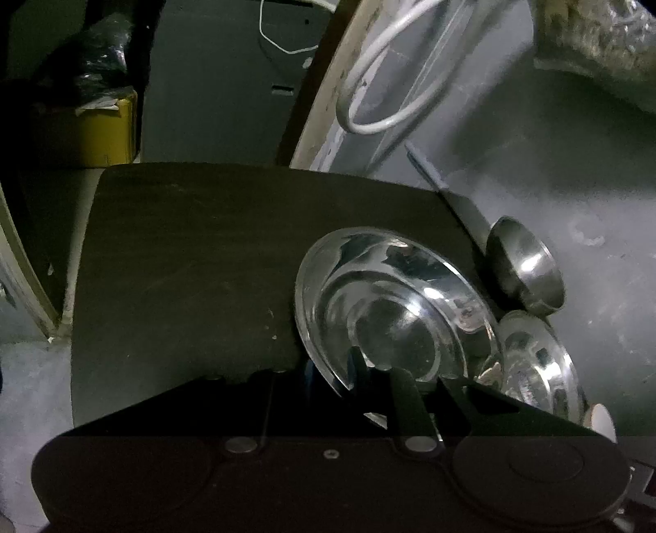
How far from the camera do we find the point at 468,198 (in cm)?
44.6

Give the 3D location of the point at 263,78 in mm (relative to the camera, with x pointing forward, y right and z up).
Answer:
(735, -201, 597)

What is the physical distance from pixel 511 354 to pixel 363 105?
511 millimetres

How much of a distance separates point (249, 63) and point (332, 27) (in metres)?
0.33

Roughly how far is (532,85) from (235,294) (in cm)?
48.1

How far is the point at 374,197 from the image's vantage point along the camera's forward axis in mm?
331

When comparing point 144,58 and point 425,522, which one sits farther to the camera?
point 144,58

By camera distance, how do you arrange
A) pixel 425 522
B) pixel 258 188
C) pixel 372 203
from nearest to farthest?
pixel 425 522, pixel 258 188, pixel 372 203

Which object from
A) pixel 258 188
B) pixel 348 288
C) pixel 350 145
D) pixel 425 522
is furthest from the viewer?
pixel 350 145

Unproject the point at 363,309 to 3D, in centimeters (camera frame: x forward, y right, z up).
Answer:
(21.3, 2.3, -1.9)

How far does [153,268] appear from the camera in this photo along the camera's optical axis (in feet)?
0.58

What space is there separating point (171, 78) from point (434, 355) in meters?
0.91

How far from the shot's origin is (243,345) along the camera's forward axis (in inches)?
6.80

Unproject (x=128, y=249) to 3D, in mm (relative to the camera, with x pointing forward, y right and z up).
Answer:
(175, -139, 23)

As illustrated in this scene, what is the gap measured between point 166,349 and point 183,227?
9.6 centimetres

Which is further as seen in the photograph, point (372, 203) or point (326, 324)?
point (372, 203)

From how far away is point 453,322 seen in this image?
0.24m

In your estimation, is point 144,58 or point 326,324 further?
point 144,58

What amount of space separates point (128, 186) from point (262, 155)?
85.4 centimetres

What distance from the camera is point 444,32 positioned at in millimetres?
389

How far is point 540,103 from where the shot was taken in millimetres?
305

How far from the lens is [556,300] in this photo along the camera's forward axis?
0.955ft

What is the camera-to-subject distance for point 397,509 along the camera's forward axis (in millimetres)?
41
